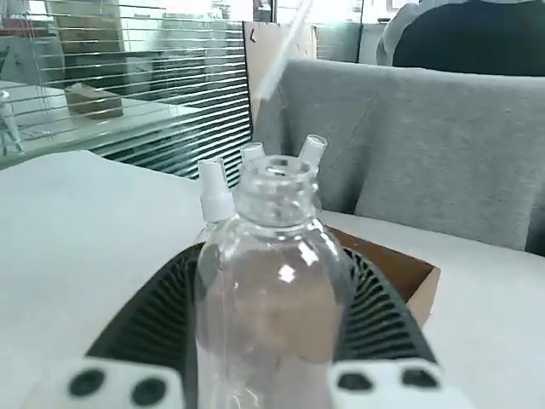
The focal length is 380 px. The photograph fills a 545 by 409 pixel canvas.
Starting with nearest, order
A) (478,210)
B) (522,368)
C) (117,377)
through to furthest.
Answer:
(117,377), (522,368), (478,210)

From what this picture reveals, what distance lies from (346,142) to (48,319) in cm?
41.3

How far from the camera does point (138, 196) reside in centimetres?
68.3

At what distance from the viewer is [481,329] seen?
1.265ft

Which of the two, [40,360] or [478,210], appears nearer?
[40,360]

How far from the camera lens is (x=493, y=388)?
0.321m

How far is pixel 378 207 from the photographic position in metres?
0.544

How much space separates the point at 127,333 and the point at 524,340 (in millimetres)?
409

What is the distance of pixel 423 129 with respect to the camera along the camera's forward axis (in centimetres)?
47.6

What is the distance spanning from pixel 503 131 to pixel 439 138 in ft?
0.222

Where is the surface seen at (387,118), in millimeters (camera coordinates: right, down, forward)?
(138, -112, 495)

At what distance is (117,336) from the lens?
86 mm

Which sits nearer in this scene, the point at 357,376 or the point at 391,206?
the point at 357,376

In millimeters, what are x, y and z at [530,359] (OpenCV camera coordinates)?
(230, 142, 352)

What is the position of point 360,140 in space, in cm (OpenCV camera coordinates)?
(11.0, -8.8, 52.6)

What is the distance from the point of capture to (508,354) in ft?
1.172

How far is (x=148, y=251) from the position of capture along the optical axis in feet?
1.700

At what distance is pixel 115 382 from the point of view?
0.073m

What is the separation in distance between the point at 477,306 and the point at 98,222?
0.527 meters

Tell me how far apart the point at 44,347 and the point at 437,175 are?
0.470 m

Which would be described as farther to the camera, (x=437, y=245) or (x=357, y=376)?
(x=437, y=245)

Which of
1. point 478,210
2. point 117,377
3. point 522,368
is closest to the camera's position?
point 117,377

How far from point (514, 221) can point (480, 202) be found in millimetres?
50
